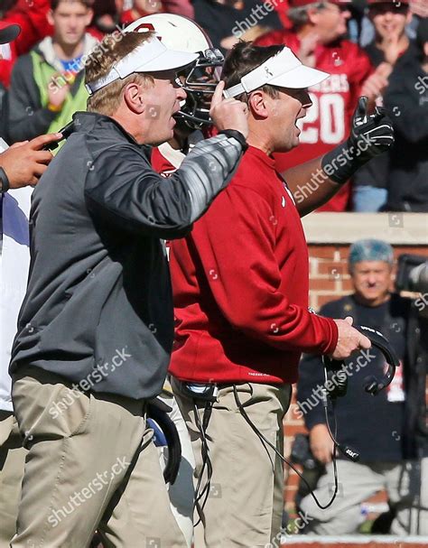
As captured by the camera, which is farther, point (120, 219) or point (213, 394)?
point (213, 394)

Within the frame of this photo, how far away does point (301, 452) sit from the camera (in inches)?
479

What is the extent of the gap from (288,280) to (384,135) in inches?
34.7

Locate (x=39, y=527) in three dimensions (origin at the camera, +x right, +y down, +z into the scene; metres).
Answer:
(-0.47, 0.68, 6.70)

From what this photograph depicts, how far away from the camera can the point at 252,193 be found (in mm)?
7812

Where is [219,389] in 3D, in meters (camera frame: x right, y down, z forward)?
(0.02, 0.37, 8.03)

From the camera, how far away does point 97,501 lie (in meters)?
6.69

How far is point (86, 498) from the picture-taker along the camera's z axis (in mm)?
6668

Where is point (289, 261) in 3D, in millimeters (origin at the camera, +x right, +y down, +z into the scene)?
(243, -41, 8023)

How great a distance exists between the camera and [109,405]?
6809 mm

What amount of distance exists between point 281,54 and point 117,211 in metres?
1.97

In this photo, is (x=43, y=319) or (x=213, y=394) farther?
(x=213, y=394)

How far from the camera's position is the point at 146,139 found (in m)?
7.20

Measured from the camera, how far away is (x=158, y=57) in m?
7.18

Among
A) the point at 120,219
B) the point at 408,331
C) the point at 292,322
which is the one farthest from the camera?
the point at 408,331

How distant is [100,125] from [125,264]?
44cm

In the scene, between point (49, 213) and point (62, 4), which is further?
point (62, 4)

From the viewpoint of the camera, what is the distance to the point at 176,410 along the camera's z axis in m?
9.65

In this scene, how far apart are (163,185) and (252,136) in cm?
181

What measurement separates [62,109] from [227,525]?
4791mm

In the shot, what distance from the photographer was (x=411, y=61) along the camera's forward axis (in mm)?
12703

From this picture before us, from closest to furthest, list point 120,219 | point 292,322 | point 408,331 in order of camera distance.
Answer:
1. point 120,219
2. point 292,322
3. point 408,331

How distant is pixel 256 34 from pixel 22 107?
1.24m
